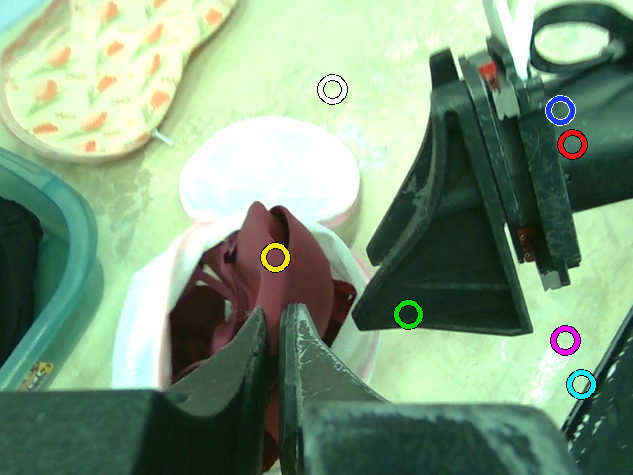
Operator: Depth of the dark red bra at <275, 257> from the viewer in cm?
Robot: approximately 15.6 cm
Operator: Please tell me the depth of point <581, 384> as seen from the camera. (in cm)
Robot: approximately 32.2 cm
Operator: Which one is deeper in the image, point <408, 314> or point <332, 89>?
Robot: point <332, 89>
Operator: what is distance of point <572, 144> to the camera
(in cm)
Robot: approximately 15.3 cm
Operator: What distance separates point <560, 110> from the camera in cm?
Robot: approximately 15.5 cm
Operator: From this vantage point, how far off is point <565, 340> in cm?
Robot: approximately 33.5 cm
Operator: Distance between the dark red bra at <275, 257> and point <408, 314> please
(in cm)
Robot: approximately 7.6 cm
